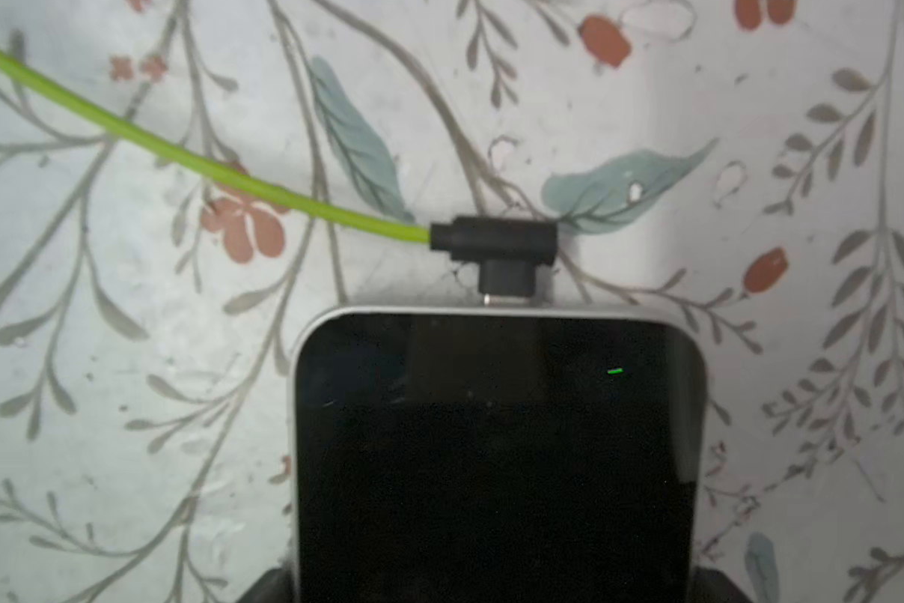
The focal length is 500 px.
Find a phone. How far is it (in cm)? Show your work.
Pixel: (498, 438)
Edges: (295, 541), (690, 541)
Size in pixels = 690 − 295 = 395 px
Real size ≈ 7.0 cm
Distance = focal length × real size ÷ size in pixels = 500 × 7.0 ÷ 395 = 8.9 cm
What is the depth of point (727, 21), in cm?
8.8
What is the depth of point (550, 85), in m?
0.088
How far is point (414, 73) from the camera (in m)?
0.085
